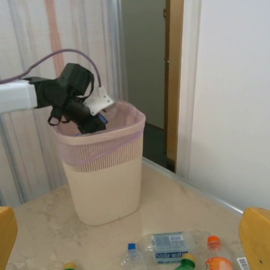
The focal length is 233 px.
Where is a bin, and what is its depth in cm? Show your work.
Pixel: (104, 183)
Edges: (66, 175), (141, 153)
Size in the image = √((141 − 66)² + (175 − 153)²) = 78 px
Actual size ≈ 21.2 cm
Depth = focal length × actual size ÷ size in the image = 233 × 21.2 ÷ 78 = 63.3 cm
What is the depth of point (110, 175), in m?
0.621
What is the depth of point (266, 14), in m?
0.560
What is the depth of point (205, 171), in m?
0.874
